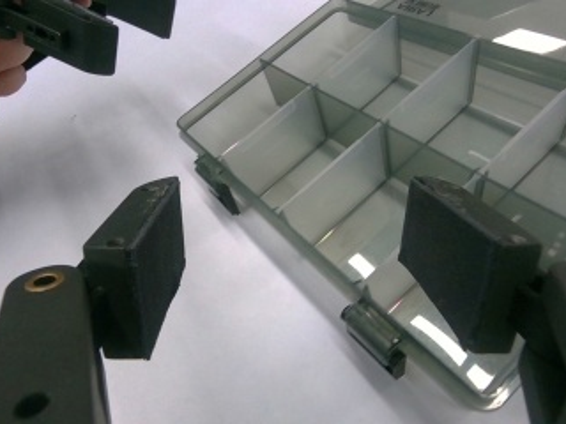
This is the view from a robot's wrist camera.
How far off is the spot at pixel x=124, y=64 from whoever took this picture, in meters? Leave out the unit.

0.367

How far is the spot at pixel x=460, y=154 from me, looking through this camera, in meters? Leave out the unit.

0.201

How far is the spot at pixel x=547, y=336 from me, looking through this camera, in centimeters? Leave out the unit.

6.4

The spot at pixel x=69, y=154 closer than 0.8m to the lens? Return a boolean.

true

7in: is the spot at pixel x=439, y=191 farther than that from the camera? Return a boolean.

false

